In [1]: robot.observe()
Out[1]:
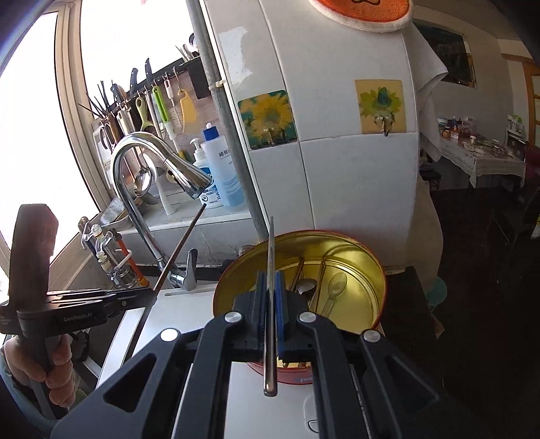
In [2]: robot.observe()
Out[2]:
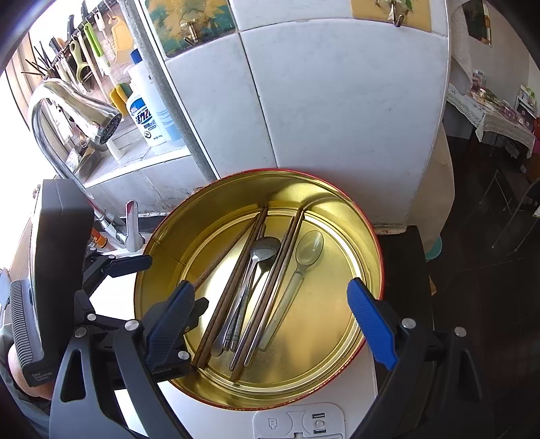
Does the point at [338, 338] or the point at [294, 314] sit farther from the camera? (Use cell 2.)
The point at [294, 314]

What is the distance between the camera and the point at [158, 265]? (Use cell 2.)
Around 24.7 cm

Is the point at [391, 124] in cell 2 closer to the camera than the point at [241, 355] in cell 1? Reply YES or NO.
NO

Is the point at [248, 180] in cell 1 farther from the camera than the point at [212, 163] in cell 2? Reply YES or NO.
YES

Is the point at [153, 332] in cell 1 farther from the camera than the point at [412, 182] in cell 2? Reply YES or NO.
YES

